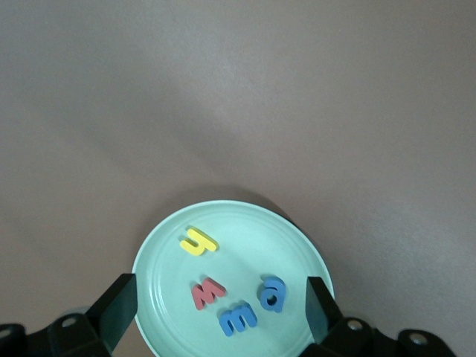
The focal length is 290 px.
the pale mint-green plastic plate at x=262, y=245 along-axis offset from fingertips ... 0.125 m.
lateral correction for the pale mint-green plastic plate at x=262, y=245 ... Right.
